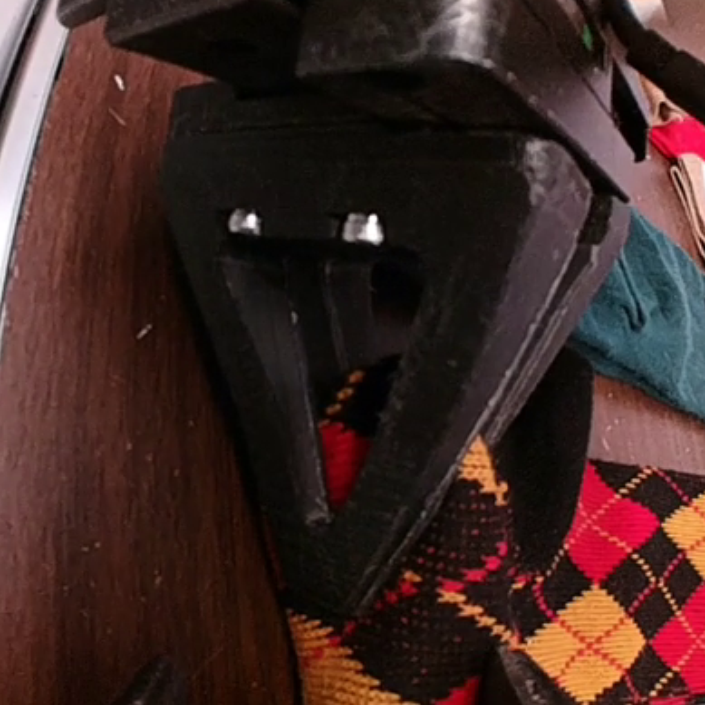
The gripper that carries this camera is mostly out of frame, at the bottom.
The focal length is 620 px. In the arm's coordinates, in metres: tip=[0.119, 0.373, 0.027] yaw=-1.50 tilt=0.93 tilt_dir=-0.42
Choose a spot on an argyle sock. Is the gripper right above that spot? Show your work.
Argyle sock: at (667, 604)
Spot straight below the gripper: (337, 687)
Error right in the image ~ 0.127 m
Error up in the image ~ 0.003 m
Image right, in the arm's axes = (cos(yaw), sin(yaw)) = (cos(-1.50), sin(-1.50)) = (0.071, -0.997)
Image up, in the arm's axes = (-sin(yaw), cos(yaw)) = (0.997, 0.071)
Move = error right * image right + error up * image up = 0.127 * (0.071, -0.997) + 0.003 * (0.997, 0.071) = (0.012, -0.126) m
Goal = tip + move = (0.119, 0.373) + (0.012, -0.126) = (0.131, 0.247) m
Distance to move = sqrt(0.012**2 + (-0.126)**2) = 0.127 m
Lined up (within 0.02 m)? 0.127 >= 0.02, so no
